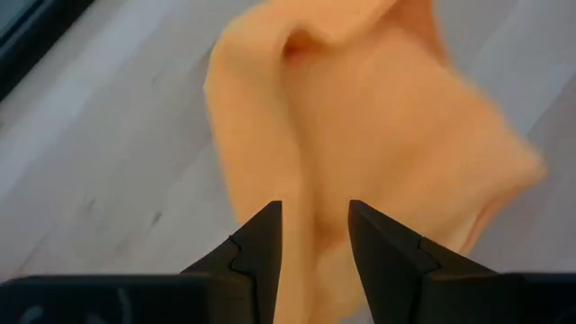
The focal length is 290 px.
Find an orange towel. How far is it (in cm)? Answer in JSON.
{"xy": [361, 126], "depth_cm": 13.9}
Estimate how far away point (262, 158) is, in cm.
14.2
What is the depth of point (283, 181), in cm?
13.8
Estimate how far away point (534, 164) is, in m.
0.131
